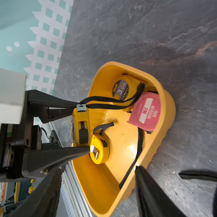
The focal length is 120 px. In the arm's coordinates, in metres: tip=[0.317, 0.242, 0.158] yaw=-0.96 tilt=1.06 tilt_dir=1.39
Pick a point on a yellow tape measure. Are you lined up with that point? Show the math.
Yellow tape measure: pixel (83, 118)
Where the gripper would land if lowered vertically: (175, 156)
Offset right in the image ~ -0.062 m
Offset up in the image ~ 0.049 m
Image right, in the arm's axes = (cos(yaw), sin(yaw)) = (cos(-0.96), sin(-0.96)) = (0.574, -0.819)
Image up, in the arm's axes = (-sin(yaw), cos(yaw)) = (0.819, 0.574)
Move = offset right * image right + offset up * image up = -0.062 * (0.574, -0.819) + 0.049 * (0.819, 0.574) = (0.005, 0.079) m
Goal = tip + move = (0.317, 0.242) + (0.005, 0.079) = (0.322, 0.321) m
Distance to move = sqrt(0.005**2 + 0.079**2) = 0.079 m
Lined up (within 0.02 m)? 0.079 >= 0.02, so no
